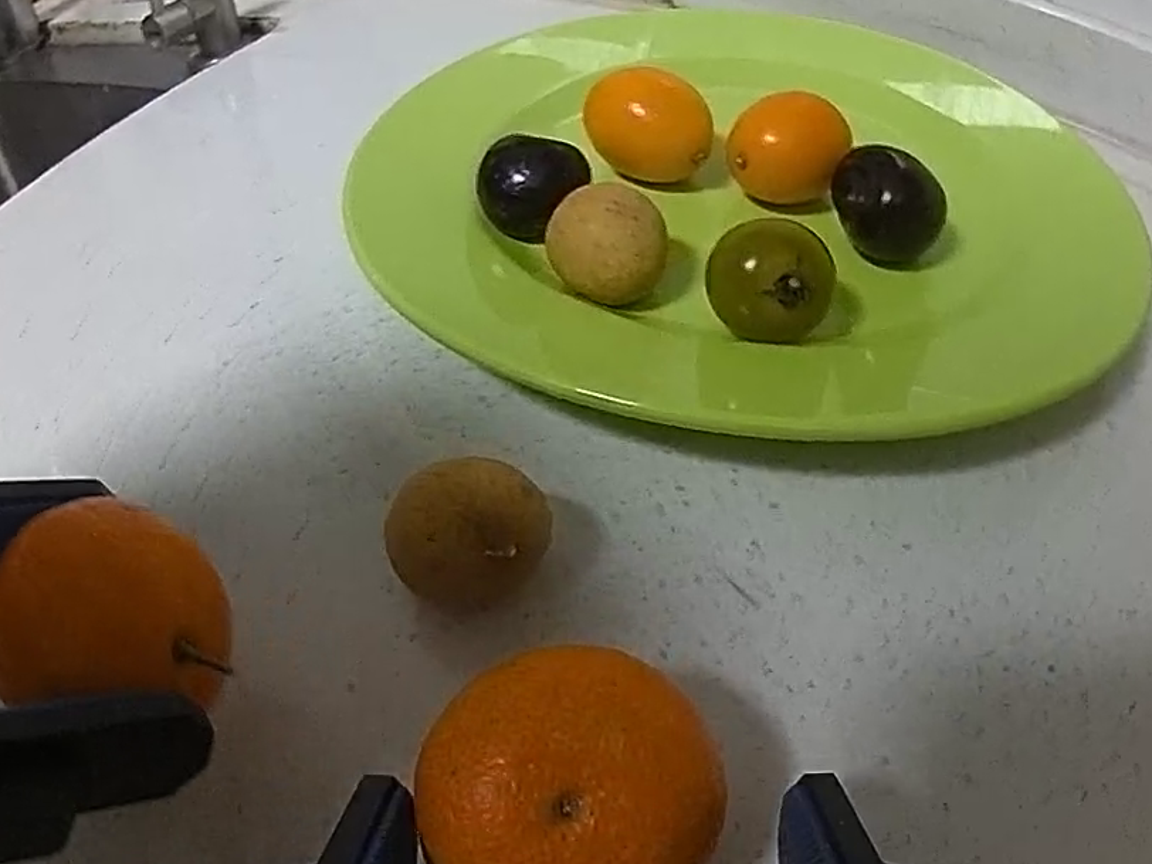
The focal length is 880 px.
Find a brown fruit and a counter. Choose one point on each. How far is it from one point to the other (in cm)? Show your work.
Brown fruit: at (468, 531), depth ≈ 14.0 cm
Counter: at (1012, 649), depth ≈ 14.6 cm
Difference in the image plane ≈ 9.9 cm
Depth difference = 14.6 - 14.0 = 0.6 cm
Straight-line distance = √(difference in the image plane² + depth difference²) = √(9.9² + 0.6²) = 9.9 cm
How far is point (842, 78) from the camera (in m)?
0.26
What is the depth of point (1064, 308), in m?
0.18
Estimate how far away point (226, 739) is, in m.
0.14
